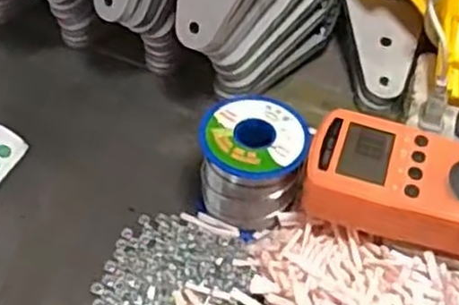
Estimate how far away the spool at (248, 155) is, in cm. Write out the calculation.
Edge pixels: (254, 95), (254, 232)
Actual size: about 8.6 cm
Apparent size = 232 - 95 = 137 px
Focal length: about 710 px
Distance from the camera = focal length * actual size / apparent size = 710 * 8.6 / 137 = 44.6 cm
